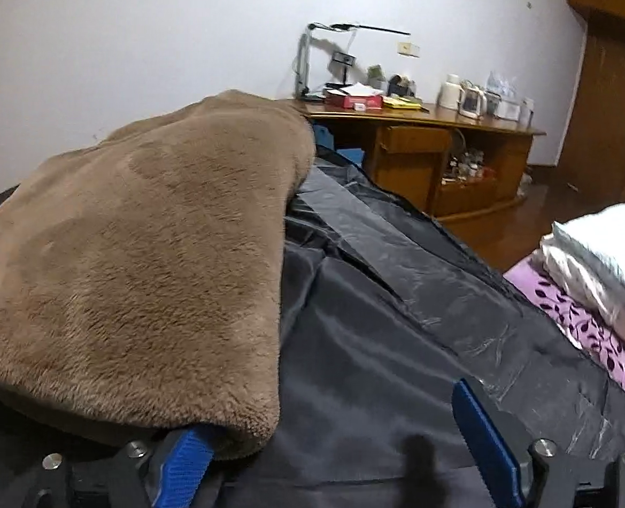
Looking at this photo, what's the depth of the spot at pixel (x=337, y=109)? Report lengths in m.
1.485m.
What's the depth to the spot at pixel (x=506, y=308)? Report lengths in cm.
18.5cm.
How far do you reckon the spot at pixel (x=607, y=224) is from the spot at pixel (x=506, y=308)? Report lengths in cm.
85.5cm.
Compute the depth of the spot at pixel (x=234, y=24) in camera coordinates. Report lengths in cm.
135.9cm.
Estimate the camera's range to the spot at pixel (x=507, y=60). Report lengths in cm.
206.5cm.
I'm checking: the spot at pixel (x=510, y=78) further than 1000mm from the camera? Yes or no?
Yes.
